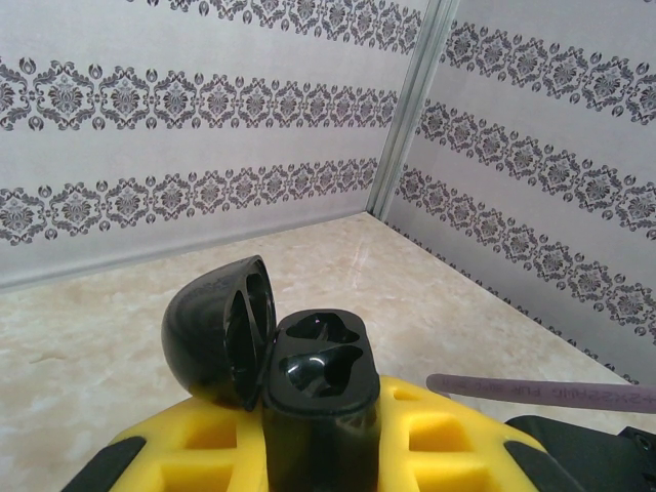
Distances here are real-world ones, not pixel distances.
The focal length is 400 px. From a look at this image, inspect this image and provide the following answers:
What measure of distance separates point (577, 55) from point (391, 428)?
2.281 feet

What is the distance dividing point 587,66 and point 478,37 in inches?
7.14

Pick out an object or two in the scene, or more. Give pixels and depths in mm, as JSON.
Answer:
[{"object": "open black charging case", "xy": [313, 360], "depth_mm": 78}]

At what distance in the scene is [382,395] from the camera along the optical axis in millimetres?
75

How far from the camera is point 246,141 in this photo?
0.598 meters

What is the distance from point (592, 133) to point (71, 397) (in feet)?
2.372

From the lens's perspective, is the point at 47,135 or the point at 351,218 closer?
the point at 47,135

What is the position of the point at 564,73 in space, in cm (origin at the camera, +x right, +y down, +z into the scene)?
(36.0, -26.1, 59.1)

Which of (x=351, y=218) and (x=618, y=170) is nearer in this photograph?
(x=618, y=170)

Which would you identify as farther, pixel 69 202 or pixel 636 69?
pixel 636 69

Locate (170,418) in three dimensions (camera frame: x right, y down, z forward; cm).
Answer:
(-2.5, 2.8, 6.7)

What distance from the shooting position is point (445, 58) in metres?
0.720

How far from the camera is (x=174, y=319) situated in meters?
0.067

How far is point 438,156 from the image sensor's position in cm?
77.0

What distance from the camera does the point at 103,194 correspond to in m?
0.496

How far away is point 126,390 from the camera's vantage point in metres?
0.374

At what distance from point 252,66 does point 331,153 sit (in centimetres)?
23.1

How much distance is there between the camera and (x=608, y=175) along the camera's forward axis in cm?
57.6
